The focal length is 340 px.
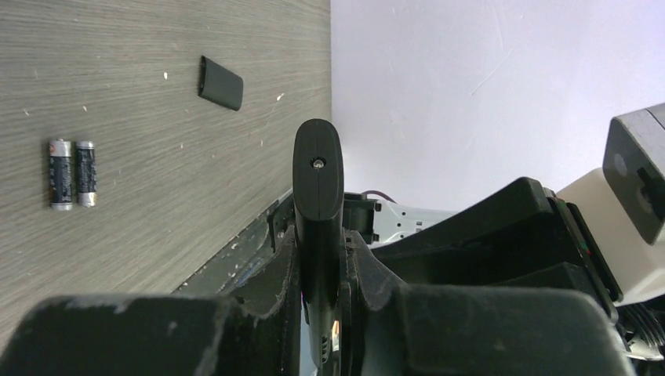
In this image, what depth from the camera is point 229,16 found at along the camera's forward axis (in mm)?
367

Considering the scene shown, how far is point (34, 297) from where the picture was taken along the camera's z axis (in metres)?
0.20

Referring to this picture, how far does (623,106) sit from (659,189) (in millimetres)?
743

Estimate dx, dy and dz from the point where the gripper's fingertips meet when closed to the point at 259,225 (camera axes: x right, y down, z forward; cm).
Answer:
(-9.9, 3.3, 32.3)

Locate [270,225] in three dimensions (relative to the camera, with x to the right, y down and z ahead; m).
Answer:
(-0.093, 0.055, 0.503)

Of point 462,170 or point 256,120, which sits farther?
point 462,170

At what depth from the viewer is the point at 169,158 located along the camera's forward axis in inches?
11.72

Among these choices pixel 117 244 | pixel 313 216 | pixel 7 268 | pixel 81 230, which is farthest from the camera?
pixel 117 244

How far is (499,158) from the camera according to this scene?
76.7 centimetres

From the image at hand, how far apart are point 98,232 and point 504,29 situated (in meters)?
0.76

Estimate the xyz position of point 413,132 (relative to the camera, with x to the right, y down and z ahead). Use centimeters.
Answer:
(19.0, -13.1, 79.3)

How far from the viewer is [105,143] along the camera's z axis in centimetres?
23.6

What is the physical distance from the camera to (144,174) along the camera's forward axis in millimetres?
272

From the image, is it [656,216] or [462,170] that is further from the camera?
[462,170]

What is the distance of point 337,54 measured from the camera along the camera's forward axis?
30.15 inches

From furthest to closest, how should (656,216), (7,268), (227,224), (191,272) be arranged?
(227,224), (191,272), (7,268), (656,216)

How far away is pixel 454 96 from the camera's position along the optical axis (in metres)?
0.74

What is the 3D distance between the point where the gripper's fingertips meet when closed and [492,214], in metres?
0.09

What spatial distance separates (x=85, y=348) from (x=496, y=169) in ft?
2.79

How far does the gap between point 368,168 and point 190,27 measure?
1.947ft

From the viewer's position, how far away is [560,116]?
708 millimetres

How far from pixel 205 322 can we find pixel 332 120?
0.81 meters

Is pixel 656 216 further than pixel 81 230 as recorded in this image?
No

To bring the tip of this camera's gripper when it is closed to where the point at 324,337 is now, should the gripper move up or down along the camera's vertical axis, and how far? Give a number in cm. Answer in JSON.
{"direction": "down", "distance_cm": 3.5}

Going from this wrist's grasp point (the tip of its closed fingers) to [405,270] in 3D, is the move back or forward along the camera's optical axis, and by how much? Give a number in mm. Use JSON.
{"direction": "forward", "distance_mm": 40}

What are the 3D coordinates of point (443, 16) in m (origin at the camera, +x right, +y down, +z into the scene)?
(0.230, -0.356, 0.696)

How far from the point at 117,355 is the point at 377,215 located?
499 millimetres
